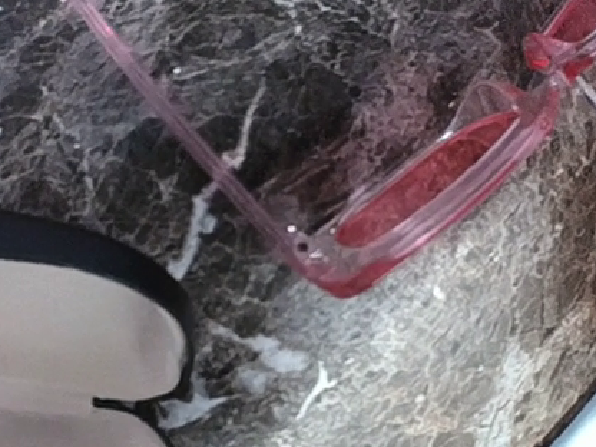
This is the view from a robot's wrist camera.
The offset in depth of the point at <40, 434> relative to the point at <480, 196> is 0.025 m.
From the lens, the point at <270, 138> is about 0.122 m away.
The point at <245, 35> appears at a camera distance of 0.119 m.
